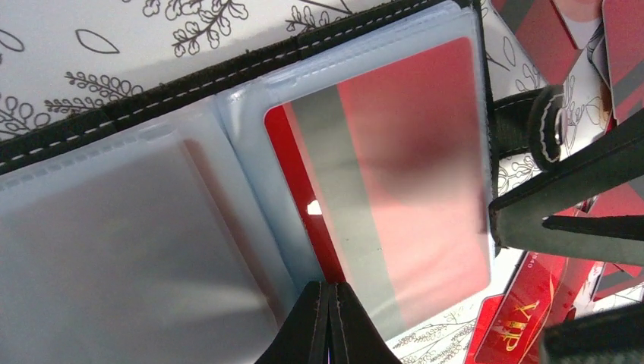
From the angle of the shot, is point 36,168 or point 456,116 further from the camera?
point 456,116

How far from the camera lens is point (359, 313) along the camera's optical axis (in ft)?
0.23

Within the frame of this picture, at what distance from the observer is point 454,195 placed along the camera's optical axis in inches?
3.77

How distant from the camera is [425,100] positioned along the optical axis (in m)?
0.08

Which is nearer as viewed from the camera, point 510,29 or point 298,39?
point 298,39

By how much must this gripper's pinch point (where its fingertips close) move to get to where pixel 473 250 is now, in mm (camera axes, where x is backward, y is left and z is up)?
(-12, -47, 12)

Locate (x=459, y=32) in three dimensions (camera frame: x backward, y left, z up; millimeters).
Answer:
(-80, -34, 36)

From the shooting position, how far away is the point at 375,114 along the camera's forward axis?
0.258 feet

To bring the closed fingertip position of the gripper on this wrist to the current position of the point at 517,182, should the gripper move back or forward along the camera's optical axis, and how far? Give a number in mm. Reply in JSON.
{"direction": "forward", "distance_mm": 37}

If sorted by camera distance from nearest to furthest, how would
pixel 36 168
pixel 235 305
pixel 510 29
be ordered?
pixel 36 168 → pixel 235 305 → pixel 510 29

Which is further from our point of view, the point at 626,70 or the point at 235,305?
the point at 626,70

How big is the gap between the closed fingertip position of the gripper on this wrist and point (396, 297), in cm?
2.3

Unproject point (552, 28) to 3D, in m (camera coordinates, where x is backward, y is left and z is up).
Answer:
(-0.115, -0.081, 0.054)

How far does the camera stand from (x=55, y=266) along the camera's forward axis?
6.1 centimetres

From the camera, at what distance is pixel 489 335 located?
6.11 inches

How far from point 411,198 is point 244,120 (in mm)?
49

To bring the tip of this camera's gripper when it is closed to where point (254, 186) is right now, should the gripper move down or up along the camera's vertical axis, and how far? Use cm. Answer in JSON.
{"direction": "up", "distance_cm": 3.3}

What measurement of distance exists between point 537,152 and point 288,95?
0.07 metres

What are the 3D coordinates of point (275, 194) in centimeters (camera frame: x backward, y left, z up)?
(-7.6, 1.1, -0.3)

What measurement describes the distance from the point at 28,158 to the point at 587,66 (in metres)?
0.18

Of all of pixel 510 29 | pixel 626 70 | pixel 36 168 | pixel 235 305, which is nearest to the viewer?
pixel 36 168

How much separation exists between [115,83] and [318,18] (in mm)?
48

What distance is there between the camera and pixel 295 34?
7.8cm

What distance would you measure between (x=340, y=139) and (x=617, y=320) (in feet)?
0.20

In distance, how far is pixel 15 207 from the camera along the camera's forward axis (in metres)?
0.06

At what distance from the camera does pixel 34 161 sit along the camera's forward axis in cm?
6.1

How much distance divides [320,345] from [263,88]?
0.05 m
